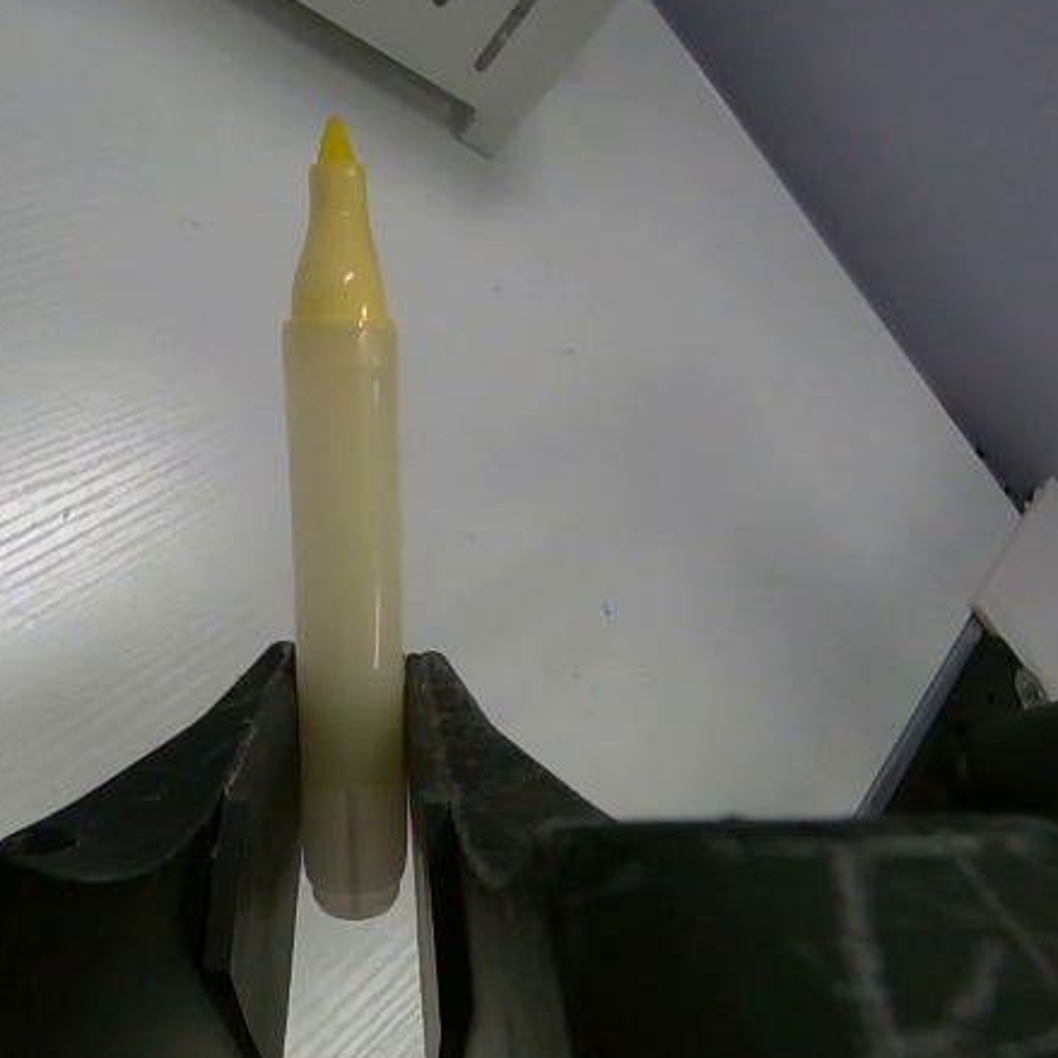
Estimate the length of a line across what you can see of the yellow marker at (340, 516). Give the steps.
Actual span ≈ 1.4 cm
Endpoints: (291, 518), (397, 515)
Apparent span = √((397 − 291)² + (518 − 515)²) = 106 px
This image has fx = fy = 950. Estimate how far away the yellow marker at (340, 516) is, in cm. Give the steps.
Depth = focal length × actual span ÷ apparent span = 950 × 1.4 ÷ 106 = 12.5 cm
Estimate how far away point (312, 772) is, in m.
0.10
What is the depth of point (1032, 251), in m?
0.60
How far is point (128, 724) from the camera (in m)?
0.26
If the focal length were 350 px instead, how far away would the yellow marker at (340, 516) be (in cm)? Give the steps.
Depth = focal length × actual span ÷ apparent span = 350 × 1.4 ÷ 106 = 4.6 cm
